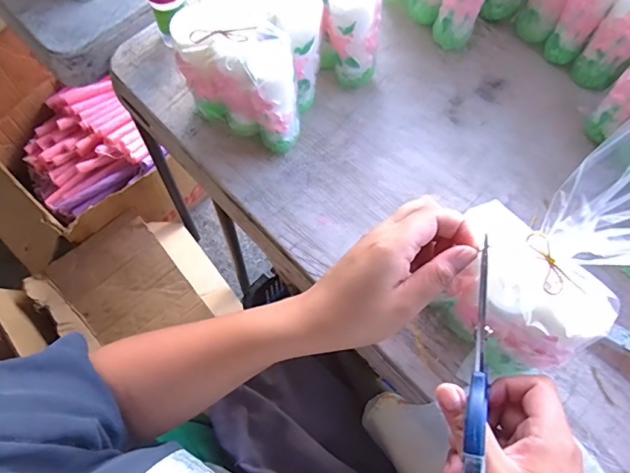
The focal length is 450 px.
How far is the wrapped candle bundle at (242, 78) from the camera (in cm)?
40.8
